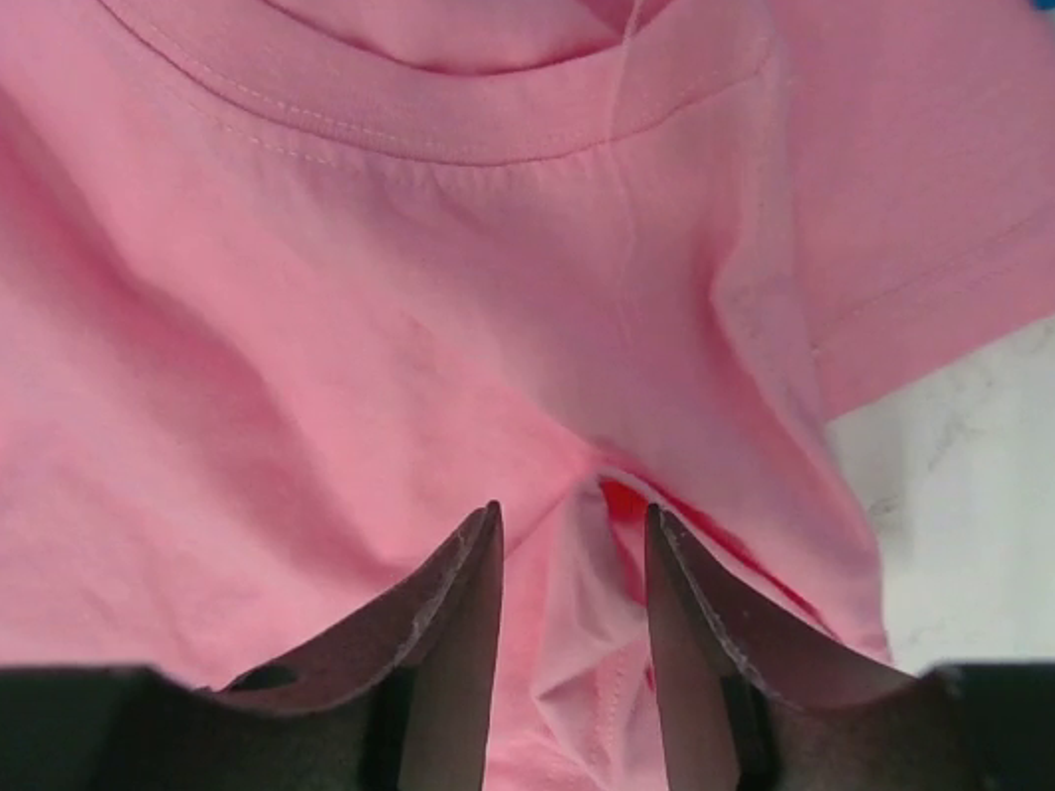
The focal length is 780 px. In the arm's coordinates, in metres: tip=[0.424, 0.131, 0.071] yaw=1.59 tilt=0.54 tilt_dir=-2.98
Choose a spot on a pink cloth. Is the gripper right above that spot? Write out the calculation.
Pink cloth: at (350, 244)
Going straight down, the gripper lands at: (575, 510)
Offset right in the picture ≈ -0.040 m
Offset up in the picture ≈ 0.053 m
Picture right, in the arm's axes = (cos(yaw), sin(yaw)) = (cos(1.59), sin(1.59)) = (-0.019, 1.000)
Picture up, in the arm's axes = (-sin(yaw), cos(yaw)) = (-1.000, -0.019)
Move = offset right × picture right + offset up × picture up = -0.040 × (-0.019, 1.000) + 0.053 × (-1.000, -0.019) = (-0.052, -0.041) m
Goal = tip + move = (0.424, 0.131) + (-0.052, -0.041) = (0.372, 0.090) m
Length of the move = √((-0.052)² + (-0.041)²) = 0.066 m
Lined up (within 0.02 m)? 0.066 ≥ 0.02, so no
